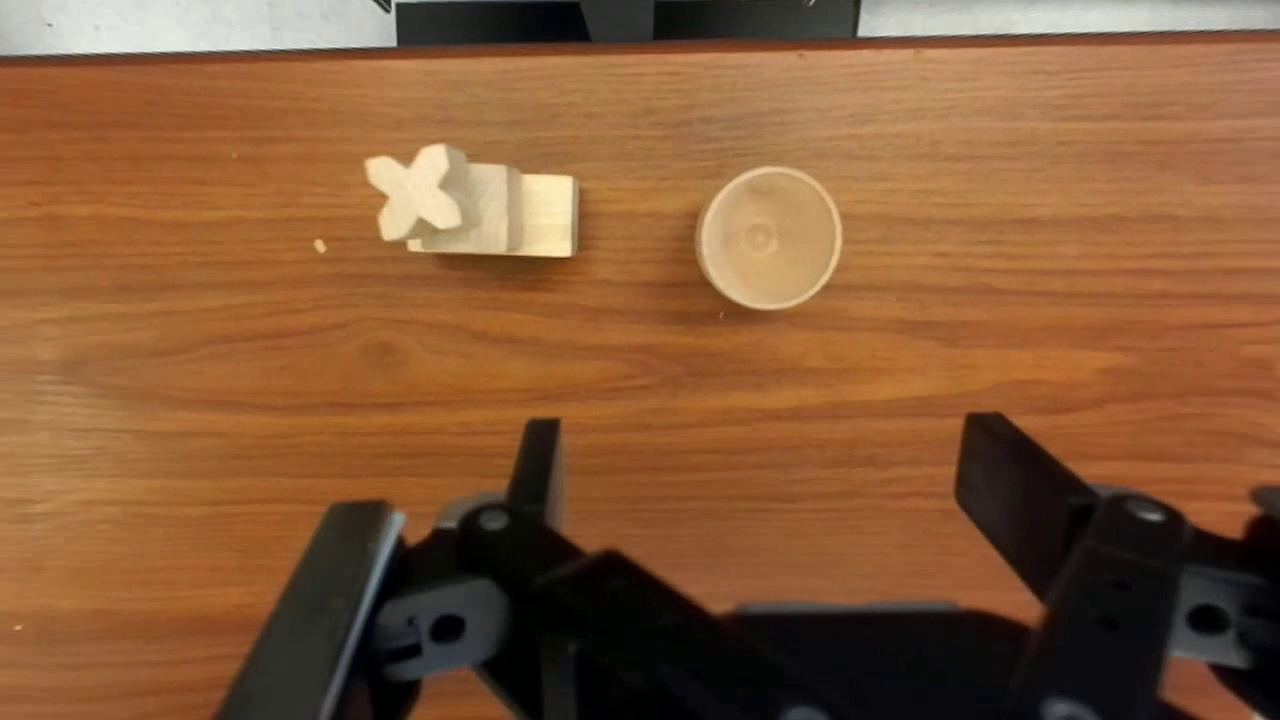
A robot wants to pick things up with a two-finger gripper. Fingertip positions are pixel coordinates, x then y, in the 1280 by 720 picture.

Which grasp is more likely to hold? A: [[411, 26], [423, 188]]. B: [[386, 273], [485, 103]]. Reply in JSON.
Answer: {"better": "B", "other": "finger_hits_object"}

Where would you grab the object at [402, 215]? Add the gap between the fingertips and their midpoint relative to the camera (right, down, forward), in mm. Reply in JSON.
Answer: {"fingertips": [[481, 287], [485, 120]], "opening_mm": 54, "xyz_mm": [-52, -52, 244]}

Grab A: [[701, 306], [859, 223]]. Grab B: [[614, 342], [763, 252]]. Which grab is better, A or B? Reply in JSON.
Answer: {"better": "A", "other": "slips"}

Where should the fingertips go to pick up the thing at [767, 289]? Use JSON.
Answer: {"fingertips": [[681, 174], [843, 302]]}

